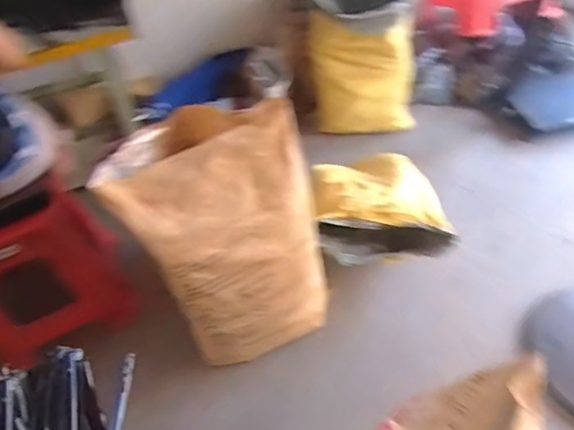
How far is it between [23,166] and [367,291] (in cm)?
103.1

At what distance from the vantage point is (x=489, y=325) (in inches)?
57.19

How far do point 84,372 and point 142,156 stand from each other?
76.7cm

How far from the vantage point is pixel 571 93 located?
201.3 centimetres

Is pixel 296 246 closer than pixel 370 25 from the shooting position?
Yes

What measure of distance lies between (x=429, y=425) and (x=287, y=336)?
0.604 meters

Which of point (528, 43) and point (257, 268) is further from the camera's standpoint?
point (528, 43)

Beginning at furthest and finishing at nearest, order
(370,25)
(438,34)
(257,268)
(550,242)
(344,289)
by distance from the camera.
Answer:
(438,34) → (370,25) → (550,242) → (344,289) → (257,268)

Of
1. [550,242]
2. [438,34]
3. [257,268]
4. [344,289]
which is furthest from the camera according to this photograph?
[438,34]

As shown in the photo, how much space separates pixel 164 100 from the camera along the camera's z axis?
78.89 inches

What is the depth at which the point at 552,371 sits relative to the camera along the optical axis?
135.4 centimetres

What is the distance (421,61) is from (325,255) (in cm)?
124.9

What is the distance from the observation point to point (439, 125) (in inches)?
84.25

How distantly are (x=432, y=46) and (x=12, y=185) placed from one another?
1.791 m

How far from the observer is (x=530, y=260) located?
1623 mm

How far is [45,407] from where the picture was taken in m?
0.367

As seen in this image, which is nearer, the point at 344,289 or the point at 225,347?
the point at 225,347

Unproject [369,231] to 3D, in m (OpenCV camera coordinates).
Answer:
(0.257, 0.050, 1.422)

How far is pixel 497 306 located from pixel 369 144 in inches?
38.67

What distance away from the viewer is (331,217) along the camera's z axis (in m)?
1.376

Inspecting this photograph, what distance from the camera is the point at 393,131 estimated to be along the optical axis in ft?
7.049

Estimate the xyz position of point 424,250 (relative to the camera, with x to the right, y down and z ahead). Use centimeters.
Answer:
(42.0, 10.9, 140.3)

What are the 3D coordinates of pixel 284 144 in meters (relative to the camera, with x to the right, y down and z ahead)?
(-0.006, -0.167, 1.074)
